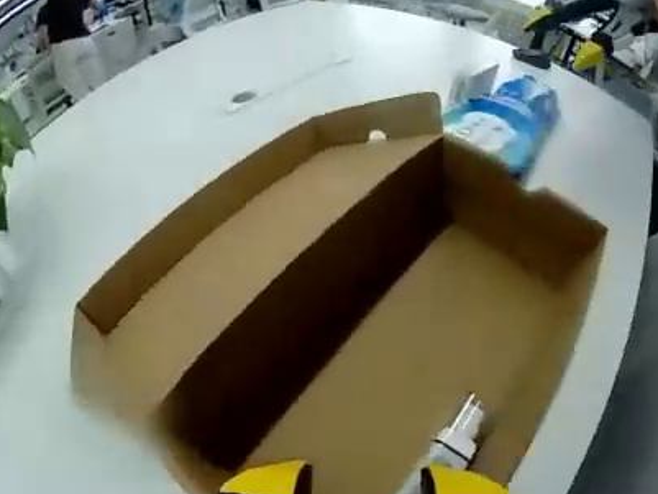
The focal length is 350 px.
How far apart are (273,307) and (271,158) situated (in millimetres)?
200

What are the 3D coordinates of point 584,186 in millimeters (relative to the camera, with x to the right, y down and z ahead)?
(329, -96, 361)

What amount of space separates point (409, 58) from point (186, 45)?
24.95 inches

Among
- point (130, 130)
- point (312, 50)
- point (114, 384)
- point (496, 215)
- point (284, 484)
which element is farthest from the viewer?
point (312, 50)

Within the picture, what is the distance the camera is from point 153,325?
213mm

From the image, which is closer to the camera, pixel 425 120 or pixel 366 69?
pixel 425 120

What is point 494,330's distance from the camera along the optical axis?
0.245 meters

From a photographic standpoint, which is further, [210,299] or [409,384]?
[409,384]

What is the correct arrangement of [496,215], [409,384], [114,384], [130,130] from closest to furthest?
[114,384] → [409,384] → [496,215] → [130,130]

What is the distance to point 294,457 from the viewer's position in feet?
0.653

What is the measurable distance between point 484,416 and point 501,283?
0.118 metres

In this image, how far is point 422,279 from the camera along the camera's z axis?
0.914ft

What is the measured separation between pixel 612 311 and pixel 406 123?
0.880 ft

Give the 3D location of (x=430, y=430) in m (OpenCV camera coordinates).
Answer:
(0.068, 0.123, 0.203)

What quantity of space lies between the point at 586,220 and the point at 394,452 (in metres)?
0.219

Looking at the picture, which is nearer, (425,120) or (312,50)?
(425,120)

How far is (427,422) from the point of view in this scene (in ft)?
0.678

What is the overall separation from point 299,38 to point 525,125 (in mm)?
572

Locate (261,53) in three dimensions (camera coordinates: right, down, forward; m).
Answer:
(-0.152, -0.421, 0.654)

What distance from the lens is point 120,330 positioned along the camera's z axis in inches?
9.44

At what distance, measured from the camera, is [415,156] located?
0.809 ft

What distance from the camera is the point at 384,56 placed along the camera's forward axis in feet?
1.974

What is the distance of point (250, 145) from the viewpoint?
0.422 meters
